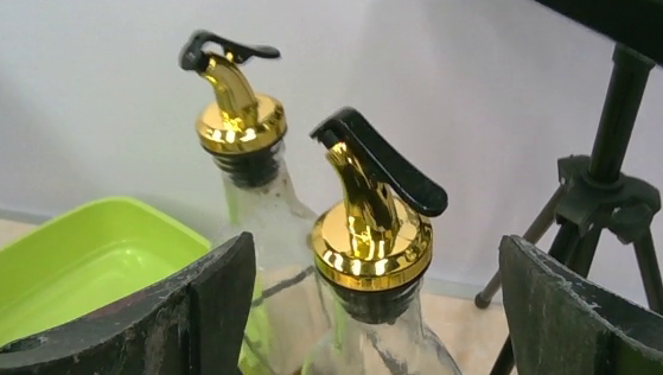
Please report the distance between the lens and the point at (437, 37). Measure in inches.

~18.6 inches

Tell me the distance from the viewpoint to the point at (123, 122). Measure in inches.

~26.5 inches

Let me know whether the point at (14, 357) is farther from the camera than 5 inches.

no

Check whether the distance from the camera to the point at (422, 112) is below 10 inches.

no

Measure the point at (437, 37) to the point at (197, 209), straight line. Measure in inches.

~16.4 inches

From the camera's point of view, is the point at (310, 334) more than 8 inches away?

yes

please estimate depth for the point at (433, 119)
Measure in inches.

~20.7 inches

